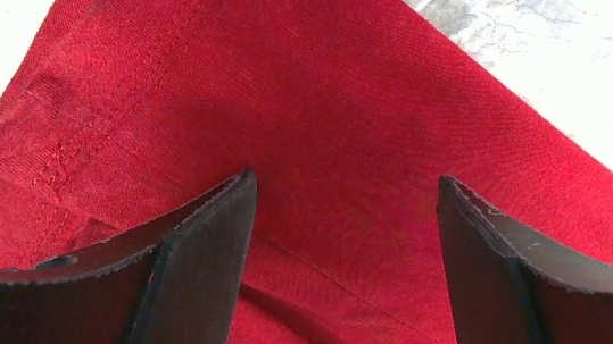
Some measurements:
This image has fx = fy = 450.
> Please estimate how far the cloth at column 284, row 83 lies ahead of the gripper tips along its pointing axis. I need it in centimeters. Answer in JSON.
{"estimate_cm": 2.1}
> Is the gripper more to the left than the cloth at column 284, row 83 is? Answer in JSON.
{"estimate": false}
